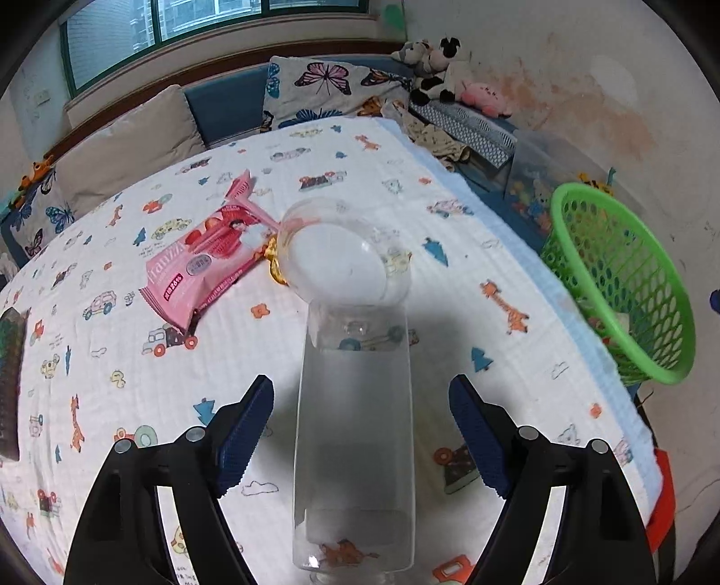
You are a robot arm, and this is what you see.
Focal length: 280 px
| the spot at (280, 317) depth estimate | 0.19 metres |
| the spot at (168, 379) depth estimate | 0.16 metres |
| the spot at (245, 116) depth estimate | 0.82 metres |
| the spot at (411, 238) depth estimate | 0.23 metres |
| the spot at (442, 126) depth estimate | 0.90 metres |
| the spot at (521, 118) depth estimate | 0.77 metres |
